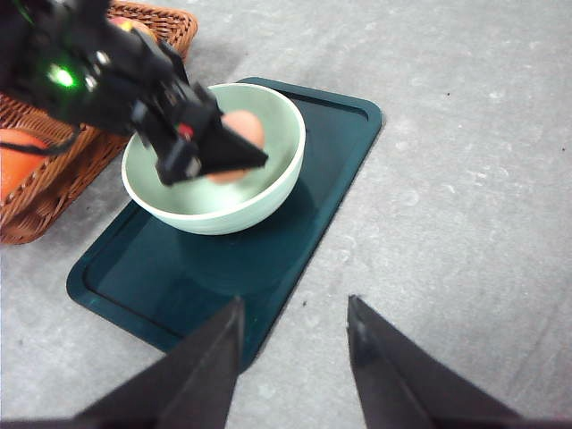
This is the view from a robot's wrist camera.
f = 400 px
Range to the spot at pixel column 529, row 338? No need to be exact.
The depth is 25 cm.
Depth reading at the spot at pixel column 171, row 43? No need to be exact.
38 cm, roughly.
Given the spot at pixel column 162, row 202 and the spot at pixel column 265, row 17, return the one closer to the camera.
The spot at pixel column 162, row 202 is closer.
